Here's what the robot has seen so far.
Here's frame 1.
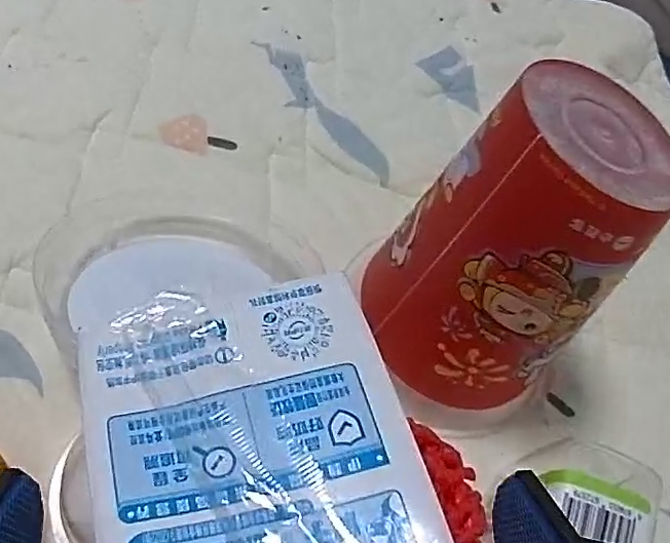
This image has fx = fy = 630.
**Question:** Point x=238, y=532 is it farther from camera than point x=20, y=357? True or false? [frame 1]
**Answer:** False.

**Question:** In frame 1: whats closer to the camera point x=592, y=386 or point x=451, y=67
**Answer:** Point x=592, y=386.

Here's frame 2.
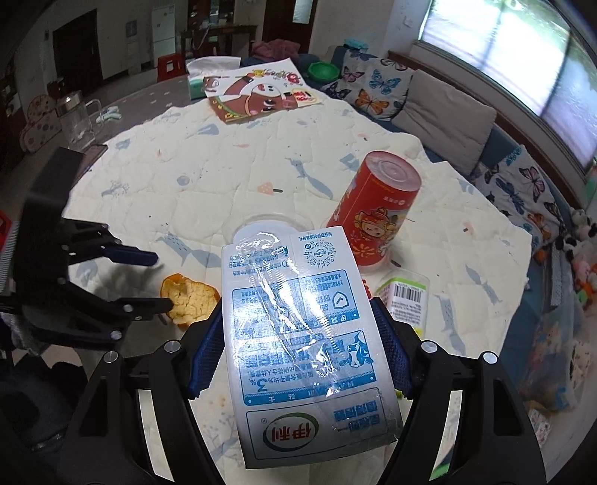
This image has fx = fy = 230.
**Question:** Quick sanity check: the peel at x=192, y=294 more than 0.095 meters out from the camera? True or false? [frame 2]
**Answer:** True.

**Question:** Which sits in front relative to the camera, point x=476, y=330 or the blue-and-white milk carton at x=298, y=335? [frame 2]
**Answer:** The blue-and-white milk carton at x=298, y=335.

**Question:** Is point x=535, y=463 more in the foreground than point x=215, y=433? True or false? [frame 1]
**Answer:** False.

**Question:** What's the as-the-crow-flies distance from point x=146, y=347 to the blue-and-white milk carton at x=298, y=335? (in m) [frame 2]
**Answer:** 0.183 meters.

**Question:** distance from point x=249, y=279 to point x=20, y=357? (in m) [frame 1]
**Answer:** 0.089 meters.

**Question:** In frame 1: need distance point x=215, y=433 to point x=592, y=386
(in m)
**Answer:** 0.193 meters.

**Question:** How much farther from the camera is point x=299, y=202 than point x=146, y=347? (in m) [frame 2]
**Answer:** 0.130 meters.

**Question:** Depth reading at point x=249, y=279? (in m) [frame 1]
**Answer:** 0.236 meters.

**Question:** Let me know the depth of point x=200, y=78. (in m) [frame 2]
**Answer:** 0.450 meters.

